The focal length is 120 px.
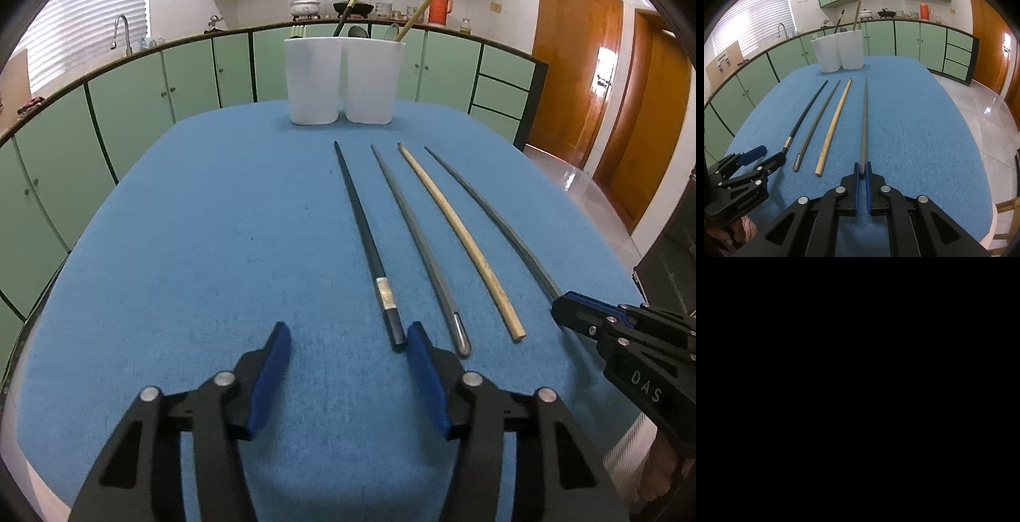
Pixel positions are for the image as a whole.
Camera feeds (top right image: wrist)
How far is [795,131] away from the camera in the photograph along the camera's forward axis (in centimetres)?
18.4

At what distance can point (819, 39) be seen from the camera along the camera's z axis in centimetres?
24.9

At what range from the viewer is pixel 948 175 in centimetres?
10.7

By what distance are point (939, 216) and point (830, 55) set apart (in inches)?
15.87

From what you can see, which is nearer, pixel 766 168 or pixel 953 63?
pixel 766 168

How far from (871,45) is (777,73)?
57.43 inches

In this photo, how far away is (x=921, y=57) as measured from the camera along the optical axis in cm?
131.8

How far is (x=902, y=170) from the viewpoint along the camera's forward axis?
0.123 metres

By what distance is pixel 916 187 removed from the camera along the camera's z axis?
0.108m

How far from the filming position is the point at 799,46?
110.9 cm

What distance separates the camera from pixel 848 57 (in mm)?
303

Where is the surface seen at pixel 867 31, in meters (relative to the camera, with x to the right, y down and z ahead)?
(0.085, -1.622, 1.394)

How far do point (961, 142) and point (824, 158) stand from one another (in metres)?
0.189

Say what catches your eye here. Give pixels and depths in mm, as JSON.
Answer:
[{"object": "desk", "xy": [911, 128], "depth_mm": 159}, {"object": "bamboo chopstick", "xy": [833, 126], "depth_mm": 174}]

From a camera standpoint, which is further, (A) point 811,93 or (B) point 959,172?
(A) point 811,93

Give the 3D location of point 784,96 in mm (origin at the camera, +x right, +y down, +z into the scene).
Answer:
(-231, -112, 295)

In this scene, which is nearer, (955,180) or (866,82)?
(955,180)

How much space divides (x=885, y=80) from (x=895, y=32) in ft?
5.512
